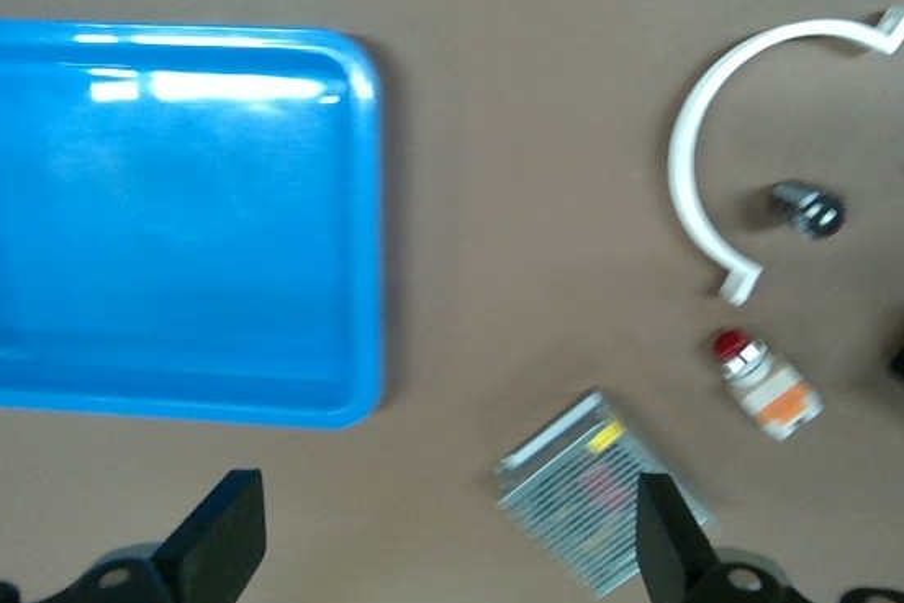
- the white curved clip side relative to gripper (left/right): Right.
- up/down move to align with the white curved clip (tool frame): Up 17.7 cm.
